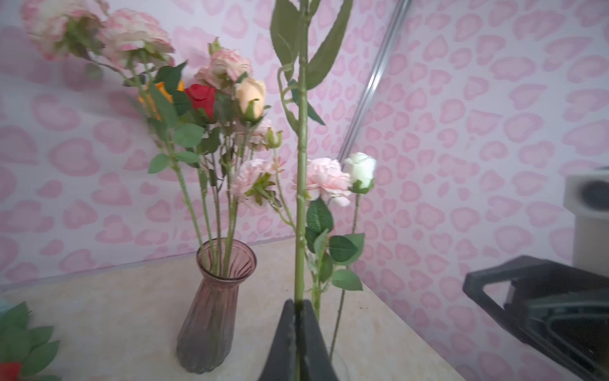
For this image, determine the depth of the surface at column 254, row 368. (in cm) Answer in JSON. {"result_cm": 42.3}
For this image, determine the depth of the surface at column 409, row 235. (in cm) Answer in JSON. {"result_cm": 74.3}
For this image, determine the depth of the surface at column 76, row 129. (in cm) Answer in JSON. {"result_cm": 39.3}
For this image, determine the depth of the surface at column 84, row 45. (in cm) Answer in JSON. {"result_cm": 25.8}
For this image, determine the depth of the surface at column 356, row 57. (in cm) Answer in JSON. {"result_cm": 74.0}
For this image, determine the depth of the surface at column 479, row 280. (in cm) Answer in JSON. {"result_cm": 16.7}
